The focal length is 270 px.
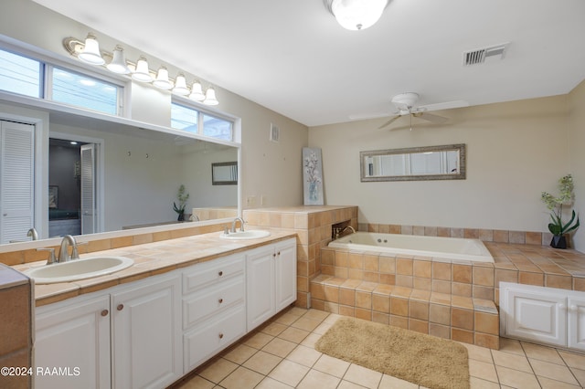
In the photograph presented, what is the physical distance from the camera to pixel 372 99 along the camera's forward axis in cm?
325

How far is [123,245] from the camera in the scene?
2.03 metres

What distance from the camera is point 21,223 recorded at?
158 cm

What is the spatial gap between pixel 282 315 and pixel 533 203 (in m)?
3.14

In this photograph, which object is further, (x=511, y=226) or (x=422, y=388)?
(x=511, y=226)

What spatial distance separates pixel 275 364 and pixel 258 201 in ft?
6.12

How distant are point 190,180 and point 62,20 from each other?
4.50 feet

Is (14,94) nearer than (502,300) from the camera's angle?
Yes

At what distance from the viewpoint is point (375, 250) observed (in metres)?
2.87

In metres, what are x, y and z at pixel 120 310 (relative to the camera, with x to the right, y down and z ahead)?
(-0.85, 0.57, 1.34)

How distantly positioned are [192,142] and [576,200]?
399 centimetres

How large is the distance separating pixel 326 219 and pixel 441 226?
1.63m

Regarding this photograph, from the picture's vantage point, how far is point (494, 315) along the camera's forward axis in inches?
83.6

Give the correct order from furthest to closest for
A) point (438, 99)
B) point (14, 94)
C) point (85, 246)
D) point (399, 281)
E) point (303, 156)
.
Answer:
point (303, 156)
point (438, 99)
point (399, 281)
point (85, 246)
point (14, 94)

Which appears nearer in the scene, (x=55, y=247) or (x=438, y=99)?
(x=55, y=247)

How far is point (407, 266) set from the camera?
2.66m

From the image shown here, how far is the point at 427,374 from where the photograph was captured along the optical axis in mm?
1805

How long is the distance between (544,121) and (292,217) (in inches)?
122

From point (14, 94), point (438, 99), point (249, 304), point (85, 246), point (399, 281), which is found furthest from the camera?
point (438, 99)

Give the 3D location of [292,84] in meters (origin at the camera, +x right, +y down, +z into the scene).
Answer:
(0.00, -1.13, 2.82)

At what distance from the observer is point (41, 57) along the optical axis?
1.69 metres

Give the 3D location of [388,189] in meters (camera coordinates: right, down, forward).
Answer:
(1.40, -0.07, 3.97)

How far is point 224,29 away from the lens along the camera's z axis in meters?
1.88
